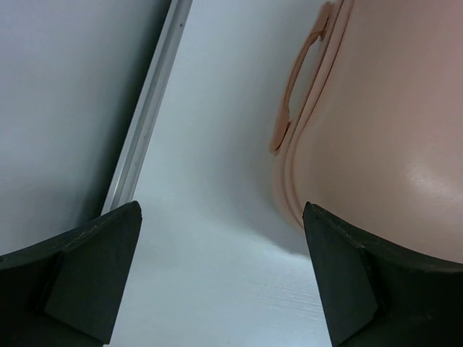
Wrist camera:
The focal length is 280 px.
[request] What's the forward offset of the luggage at (369, 151) from the fingertips along the tool axis?
[reply] Roughly 6.5cm.
[request] Side of the luggage at (369, 151) with respect to the end effector: left or right?
[reply] Easy: right.
